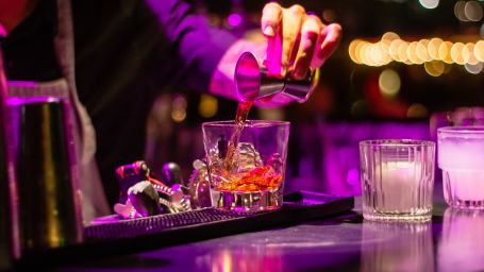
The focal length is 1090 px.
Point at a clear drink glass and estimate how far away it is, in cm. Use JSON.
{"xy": [246, 163], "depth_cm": 113.1}
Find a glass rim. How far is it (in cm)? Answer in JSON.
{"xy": [247, 123], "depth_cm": 114.2}
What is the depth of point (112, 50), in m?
1.642
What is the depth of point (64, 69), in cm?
148.4
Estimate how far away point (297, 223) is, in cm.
112.5
